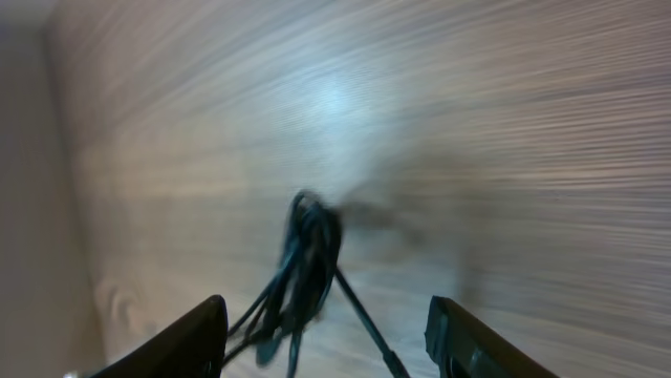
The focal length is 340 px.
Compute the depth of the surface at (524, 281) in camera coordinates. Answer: Approximately 21.5 cm.
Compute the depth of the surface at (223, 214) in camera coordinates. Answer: Approximately 41.1 cm.
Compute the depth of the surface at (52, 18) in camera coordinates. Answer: Approximately 68.8 cm.
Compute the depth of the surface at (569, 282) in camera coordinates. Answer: Approximately 20.0 cm.
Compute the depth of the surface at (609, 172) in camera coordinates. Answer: Approximately 18.1 cm.
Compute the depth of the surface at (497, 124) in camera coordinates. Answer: Approximately 21.1 cm.
